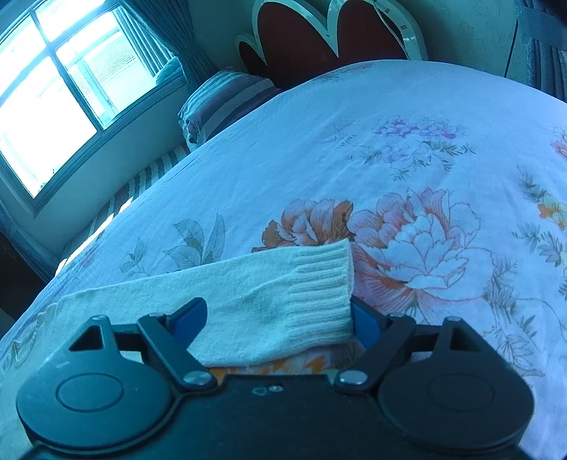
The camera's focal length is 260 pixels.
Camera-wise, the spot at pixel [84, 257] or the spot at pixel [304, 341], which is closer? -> spot at pixel [304, 341]
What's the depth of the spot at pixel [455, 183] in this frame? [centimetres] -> 16
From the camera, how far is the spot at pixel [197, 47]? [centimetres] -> 139
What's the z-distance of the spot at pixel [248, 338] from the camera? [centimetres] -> 15
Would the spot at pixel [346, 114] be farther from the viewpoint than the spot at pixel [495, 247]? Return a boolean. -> true
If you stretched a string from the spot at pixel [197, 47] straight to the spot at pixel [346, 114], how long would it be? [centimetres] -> 172
